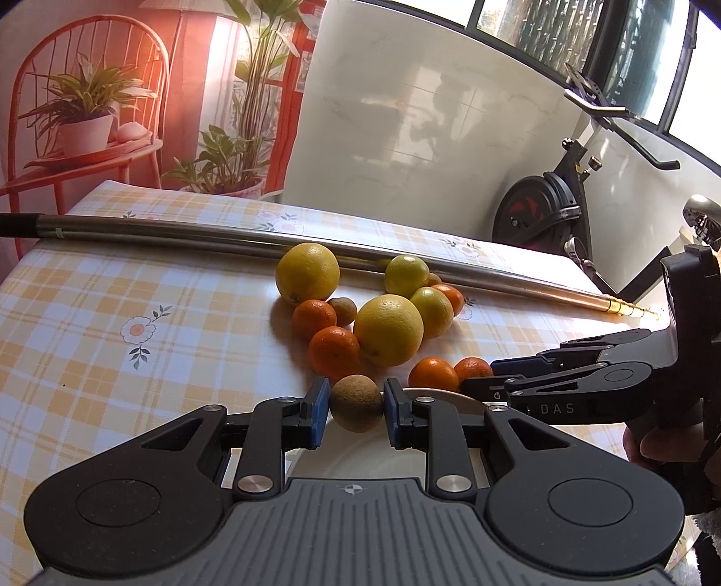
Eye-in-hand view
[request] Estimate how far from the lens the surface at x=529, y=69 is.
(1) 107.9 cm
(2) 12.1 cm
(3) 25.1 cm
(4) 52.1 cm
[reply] (1)
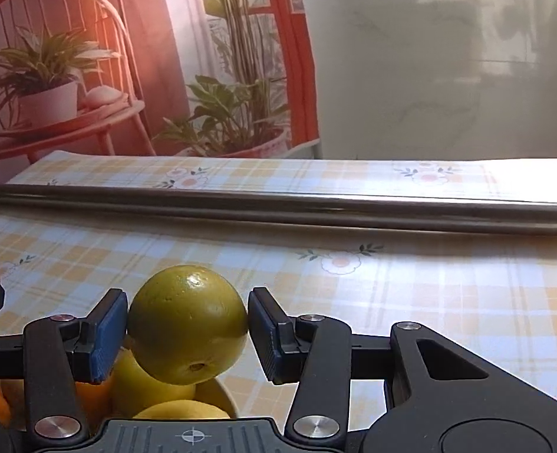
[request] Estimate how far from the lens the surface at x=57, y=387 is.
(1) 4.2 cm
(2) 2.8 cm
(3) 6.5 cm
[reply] (3)
